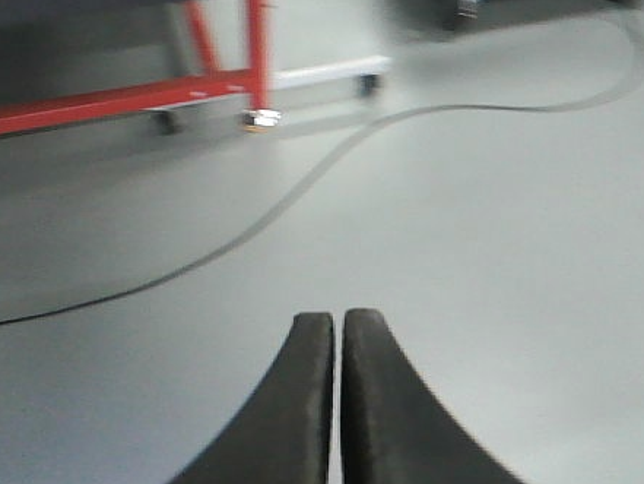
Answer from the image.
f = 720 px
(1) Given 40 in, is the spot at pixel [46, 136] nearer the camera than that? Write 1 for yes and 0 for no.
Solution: 0
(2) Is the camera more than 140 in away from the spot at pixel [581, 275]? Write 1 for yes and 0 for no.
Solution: 0
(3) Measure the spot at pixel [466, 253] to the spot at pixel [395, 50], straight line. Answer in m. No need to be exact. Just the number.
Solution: 0.70
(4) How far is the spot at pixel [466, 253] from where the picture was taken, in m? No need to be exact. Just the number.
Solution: 1.42
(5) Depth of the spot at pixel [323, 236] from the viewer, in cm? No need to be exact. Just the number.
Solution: 144
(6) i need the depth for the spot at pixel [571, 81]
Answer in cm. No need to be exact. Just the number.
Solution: 179
